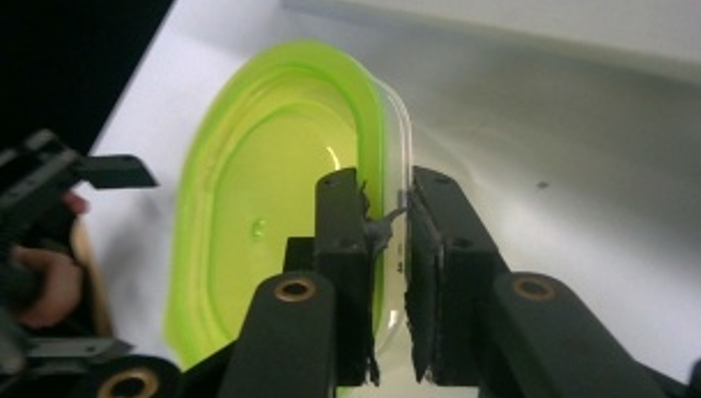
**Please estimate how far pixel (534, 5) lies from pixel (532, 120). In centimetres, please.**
3.7 cm

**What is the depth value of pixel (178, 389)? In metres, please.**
0.057 m

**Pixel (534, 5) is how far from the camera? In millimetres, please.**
160 mm

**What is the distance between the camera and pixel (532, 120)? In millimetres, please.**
166 mm

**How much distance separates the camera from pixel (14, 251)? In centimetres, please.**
29.7 cm

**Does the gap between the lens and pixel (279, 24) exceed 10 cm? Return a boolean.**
True

